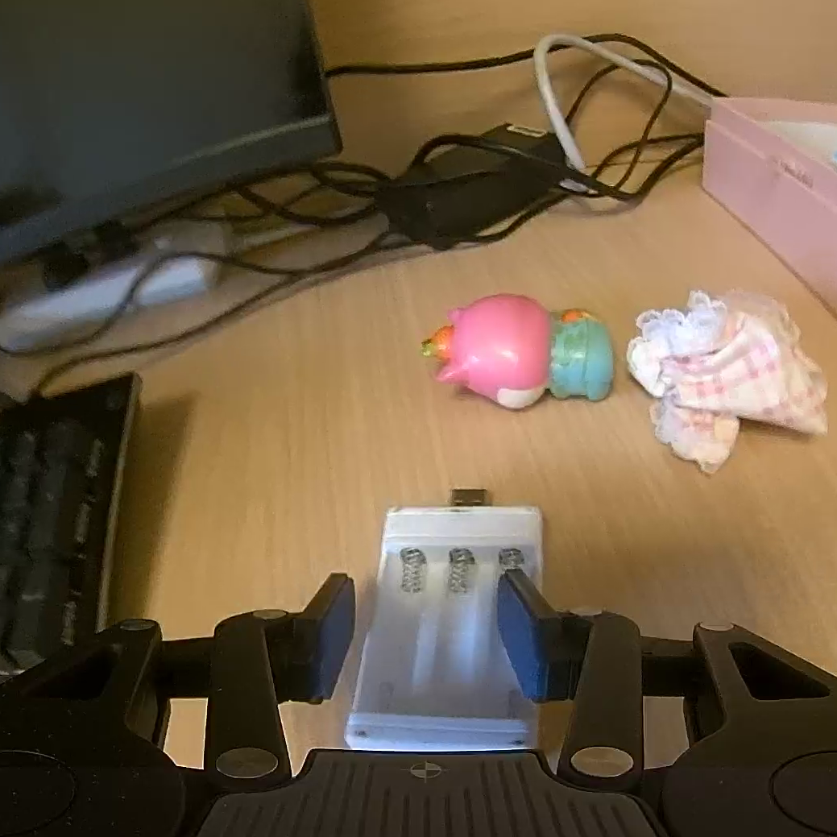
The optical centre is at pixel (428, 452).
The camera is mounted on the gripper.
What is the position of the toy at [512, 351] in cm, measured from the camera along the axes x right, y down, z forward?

(3.2, -3.4, 21.1)

